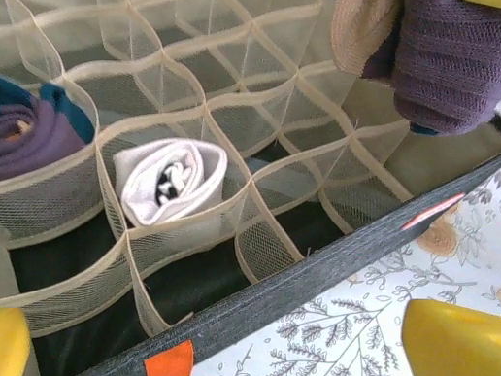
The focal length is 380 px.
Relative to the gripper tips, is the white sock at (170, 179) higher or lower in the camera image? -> Higher.
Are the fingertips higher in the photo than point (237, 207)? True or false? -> False.
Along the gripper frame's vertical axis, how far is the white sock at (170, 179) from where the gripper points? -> Down: 2.2 cm.
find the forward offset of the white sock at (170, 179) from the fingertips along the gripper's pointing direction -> Around 13.0 cm.
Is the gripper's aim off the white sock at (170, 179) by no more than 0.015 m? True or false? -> False.
